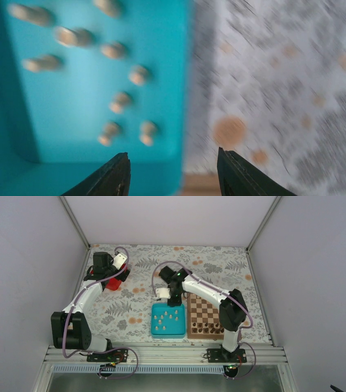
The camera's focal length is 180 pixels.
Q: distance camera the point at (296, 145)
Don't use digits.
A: Twenty-one centimetres
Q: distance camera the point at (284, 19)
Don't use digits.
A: Seventeen centimetres
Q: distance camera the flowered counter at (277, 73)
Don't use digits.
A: Eighteen centimetres
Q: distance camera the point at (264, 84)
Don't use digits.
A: Nineteen centimetres
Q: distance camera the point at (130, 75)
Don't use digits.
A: Eighteen centimetres
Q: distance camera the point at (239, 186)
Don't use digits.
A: Seven centimetres
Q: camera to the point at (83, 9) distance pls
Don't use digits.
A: Sixteen centimetres
